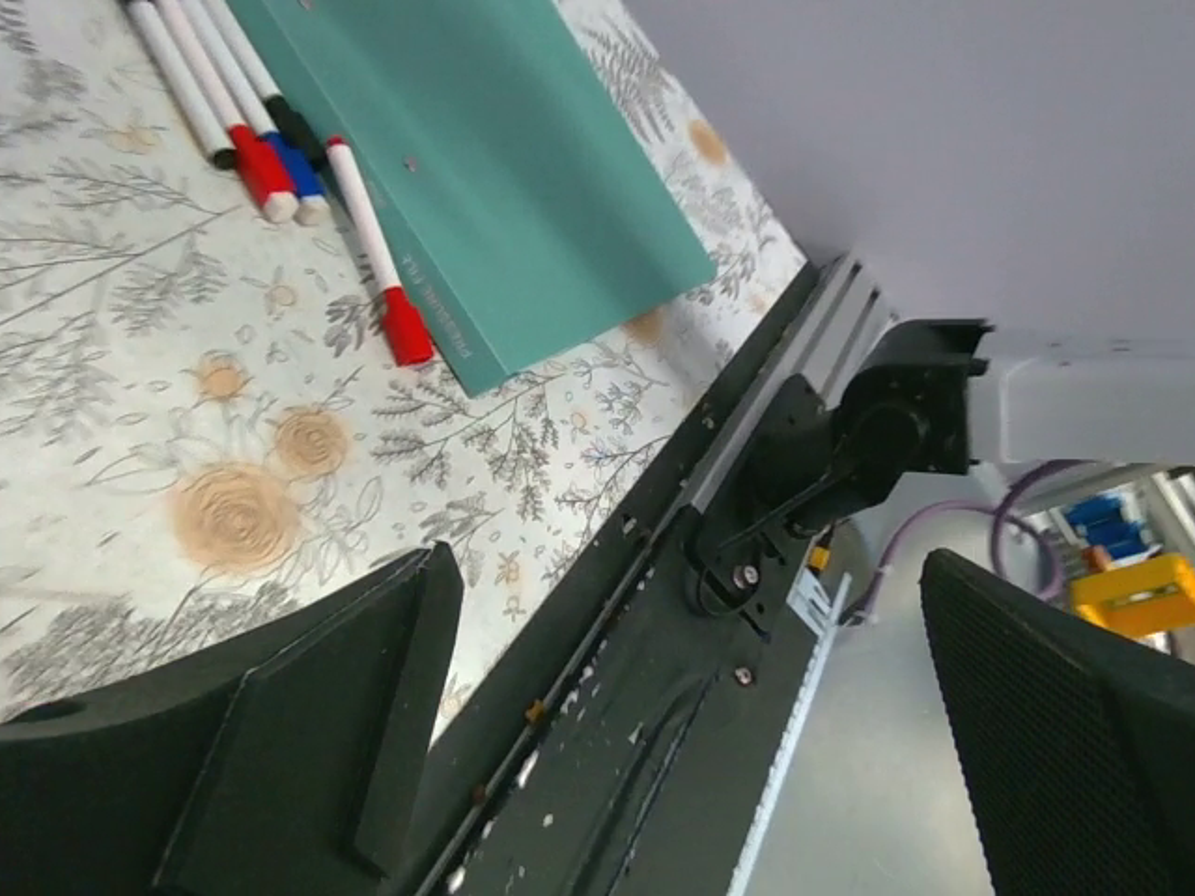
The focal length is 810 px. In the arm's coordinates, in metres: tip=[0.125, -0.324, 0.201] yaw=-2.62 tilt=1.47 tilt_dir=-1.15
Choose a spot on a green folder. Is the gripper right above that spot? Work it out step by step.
Green folder: at (542, 238)
Going straight down, the gripper lands at: (292, 729)
Gap right in the image ≈ 0.059 m
Gap up in the image ≈ 0.267 m
Image right, in the arm's axes = (cos(yaw), sin(yaw)) = (cos(-2.62), sin(-2.62)) = (-0.867, -0.498)
Image up, in the arm's axes = (-sin(yaw), cos(yaw)) = (0.498, -0.867)
Move = gap right × image right + gap up × image up = 0.059 × (-0.867, -0.498) + 0.267 × (0.498, -0.867) = (0.082, -0.261) m
Target = tip + move = (0.125, -0.324) + (0.082, -0.261) = (0.207, -0.585) m
Length of the move = √(0.082² + (-0.261)²) = 0.274 m
Lined up (within 0.02 m)? 0.274 ≥ 0.02, so no
